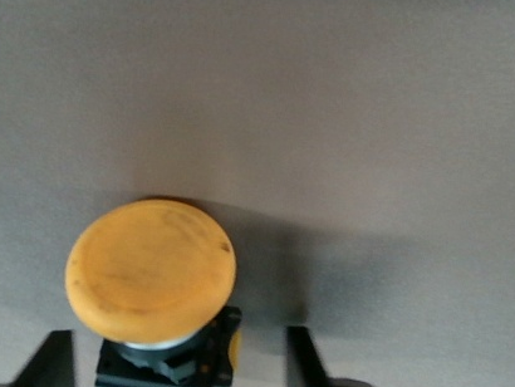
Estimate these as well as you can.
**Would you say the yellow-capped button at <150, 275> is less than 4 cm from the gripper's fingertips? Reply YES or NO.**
NO

